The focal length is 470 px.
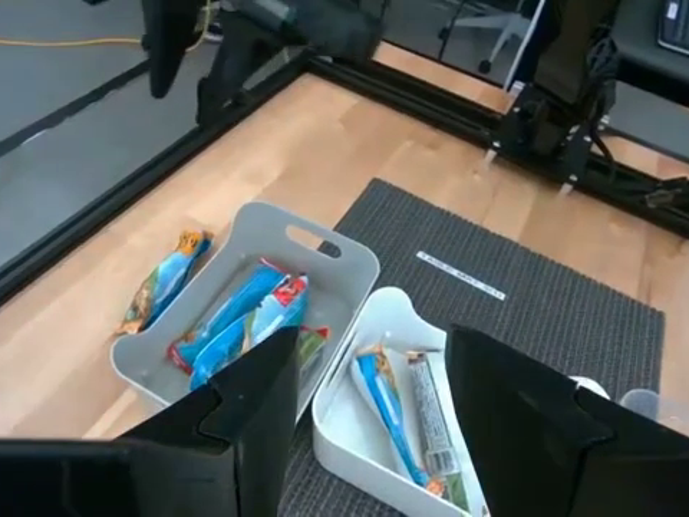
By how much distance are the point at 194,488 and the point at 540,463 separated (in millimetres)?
44

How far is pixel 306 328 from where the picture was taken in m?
0.416

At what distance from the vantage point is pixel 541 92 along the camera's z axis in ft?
2.107

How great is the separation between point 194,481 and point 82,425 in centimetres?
35.2

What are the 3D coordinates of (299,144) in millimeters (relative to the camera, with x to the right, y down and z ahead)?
(-58, -144, 585)

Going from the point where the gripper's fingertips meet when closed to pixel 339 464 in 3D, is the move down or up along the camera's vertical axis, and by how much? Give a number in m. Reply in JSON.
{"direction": "down", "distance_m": 0.126}

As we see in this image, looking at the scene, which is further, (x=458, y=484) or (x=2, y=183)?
(x=2, y=183)

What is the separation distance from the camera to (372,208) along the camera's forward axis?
54.0cm

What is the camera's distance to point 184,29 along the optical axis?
0.820 feet

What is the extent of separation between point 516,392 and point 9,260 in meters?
0.452

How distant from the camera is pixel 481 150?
2.182ft

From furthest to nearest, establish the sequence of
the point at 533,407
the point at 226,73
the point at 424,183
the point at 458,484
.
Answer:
the point at 424,183 > the point at 458,484 > the point at 226,73 > the point at 533,407

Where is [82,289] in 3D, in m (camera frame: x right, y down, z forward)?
(-0.236, 0.028, 0.402)

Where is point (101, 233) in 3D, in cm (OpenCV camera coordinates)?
(-24.1, -2.5, 44.2)

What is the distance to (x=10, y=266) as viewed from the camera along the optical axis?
15.14 inches

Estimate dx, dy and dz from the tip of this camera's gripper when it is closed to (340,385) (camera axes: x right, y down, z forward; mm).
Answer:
(-7, 87, 282)

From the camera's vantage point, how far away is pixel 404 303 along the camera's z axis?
0.391m

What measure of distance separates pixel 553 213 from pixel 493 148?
0.120m

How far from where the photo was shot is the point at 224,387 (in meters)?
0.071

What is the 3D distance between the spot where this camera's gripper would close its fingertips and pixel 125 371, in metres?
0.259

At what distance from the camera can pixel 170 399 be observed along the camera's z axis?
0.355 metres

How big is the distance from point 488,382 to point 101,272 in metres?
0.421

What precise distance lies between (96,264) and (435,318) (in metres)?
0.329

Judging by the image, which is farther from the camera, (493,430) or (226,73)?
(226,73)

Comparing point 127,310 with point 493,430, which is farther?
point 127,310

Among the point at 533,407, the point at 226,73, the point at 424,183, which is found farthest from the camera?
the point at 424,183

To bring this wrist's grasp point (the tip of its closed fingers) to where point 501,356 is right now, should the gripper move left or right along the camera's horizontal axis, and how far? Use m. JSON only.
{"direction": "right", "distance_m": 0.024}
